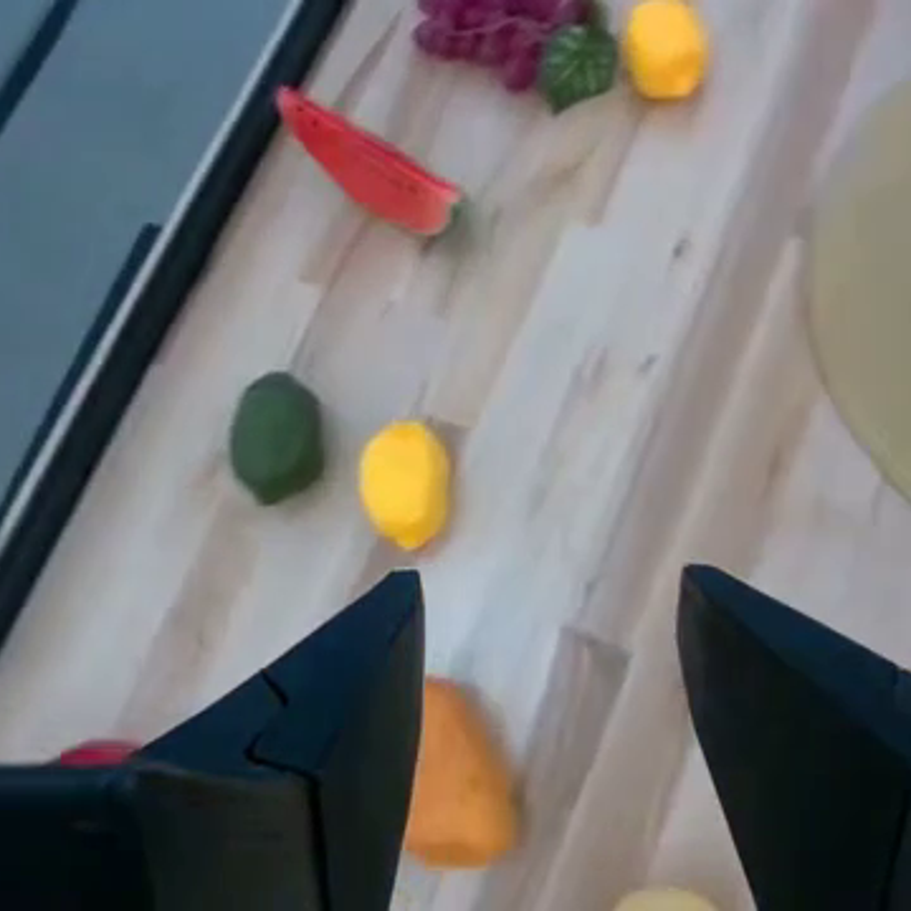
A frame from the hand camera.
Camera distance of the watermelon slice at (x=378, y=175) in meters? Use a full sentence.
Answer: The range from the camera to the watermelon slice at (x=378, y=175) is 0.498 meters.
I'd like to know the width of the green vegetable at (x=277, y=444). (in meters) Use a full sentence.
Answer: Width-wise, the green vegetable at (x=277, y=444) comes in at 0.050 meters.
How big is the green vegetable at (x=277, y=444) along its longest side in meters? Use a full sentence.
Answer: The overall length of the green vegetable at (x=277, y=444) works out to 0.075 meters.
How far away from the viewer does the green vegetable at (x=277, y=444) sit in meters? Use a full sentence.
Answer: The distance between the camera and the green vegetable at (x=277, y=444) comes out to 0.465 meters.
